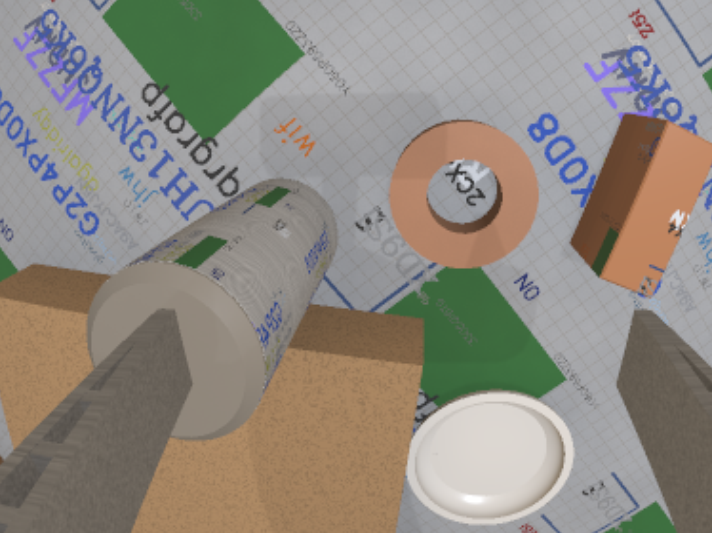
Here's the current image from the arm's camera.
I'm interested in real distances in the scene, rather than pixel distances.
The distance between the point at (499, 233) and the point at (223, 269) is 13.3 cm.
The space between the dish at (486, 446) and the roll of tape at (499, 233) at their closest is 6.7 cm.
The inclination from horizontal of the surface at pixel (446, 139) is 0°.
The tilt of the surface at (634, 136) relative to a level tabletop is 90°.
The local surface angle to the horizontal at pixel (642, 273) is 0°.
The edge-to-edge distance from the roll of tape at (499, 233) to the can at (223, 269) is 2.7 cm.
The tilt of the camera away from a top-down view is 19°.
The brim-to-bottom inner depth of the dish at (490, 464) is 1.1 cm.
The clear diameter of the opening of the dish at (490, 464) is 8.1 cm.
